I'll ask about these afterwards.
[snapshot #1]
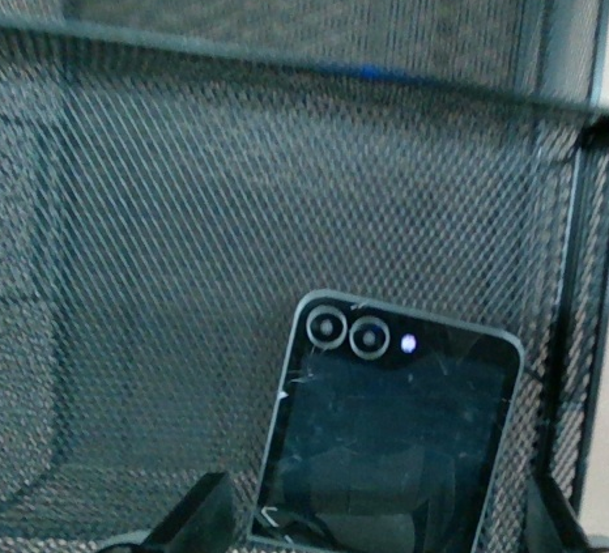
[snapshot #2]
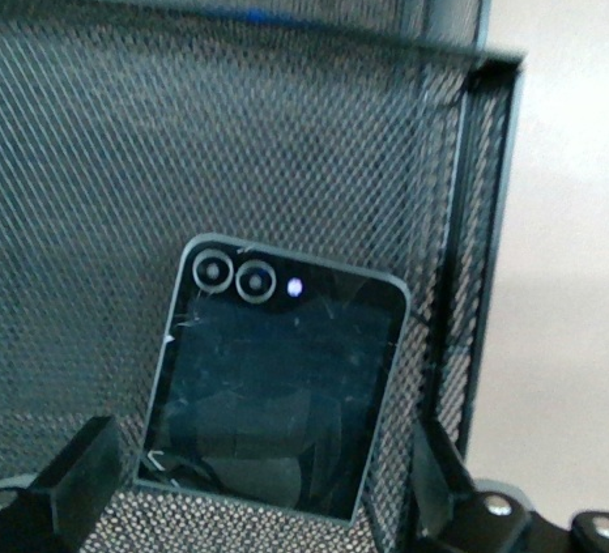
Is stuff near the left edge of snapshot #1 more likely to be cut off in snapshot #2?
Yes
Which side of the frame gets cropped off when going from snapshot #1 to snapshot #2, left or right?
Left
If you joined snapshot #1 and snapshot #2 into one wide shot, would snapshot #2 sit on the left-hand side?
No
